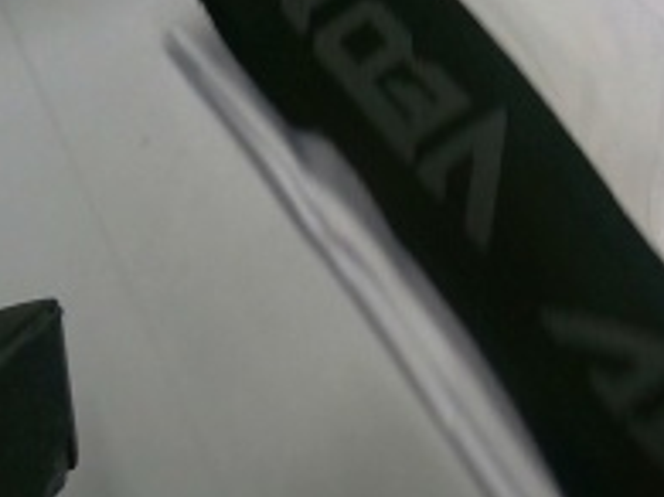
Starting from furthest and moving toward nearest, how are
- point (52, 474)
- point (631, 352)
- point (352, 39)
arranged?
point (352, 39) > point (631, 352) > point (52, 474)

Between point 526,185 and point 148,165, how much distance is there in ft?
0.262

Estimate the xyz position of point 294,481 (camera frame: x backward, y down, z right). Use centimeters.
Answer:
(-12.8, 4.1, -0.6)

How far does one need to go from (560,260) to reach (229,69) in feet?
0.285

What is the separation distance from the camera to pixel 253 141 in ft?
0.517

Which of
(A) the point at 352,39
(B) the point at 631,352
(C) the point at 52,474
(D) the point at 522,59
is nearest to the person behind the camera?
(C) the point at 52,474

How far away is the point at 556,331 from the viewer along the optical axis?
0.367 feet

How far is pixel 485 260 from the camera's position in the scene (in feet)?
0.388

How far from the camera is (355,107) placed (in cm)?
13.1

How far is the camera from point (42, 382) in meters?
0.084

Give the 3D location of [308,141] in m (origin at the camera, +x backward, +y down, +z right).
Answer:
(-0.151, -0.022, -0.005)

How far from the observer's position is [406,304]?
0.138 m

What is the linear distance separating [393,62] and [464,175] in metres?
0.025

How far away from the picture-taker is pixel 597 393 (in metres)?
0.108

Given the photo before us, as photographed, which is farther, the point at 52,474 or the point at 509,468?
the point at 509,468

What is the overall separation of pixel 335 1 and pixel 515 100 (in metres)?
0.038

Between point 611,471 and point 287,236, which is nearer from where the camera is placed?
point 611,471

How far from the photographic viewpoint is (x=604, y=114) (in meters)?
0.150

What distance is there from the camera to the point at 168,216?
0.153m

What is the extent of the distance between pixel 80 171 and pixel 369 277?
0.067 m

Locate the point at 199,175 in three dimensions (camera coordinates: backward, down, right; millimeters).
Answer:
(-156, -15, -27)

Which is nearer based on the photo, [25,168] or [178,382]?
[178,382]

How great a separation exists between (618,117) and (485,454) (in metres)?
0.074
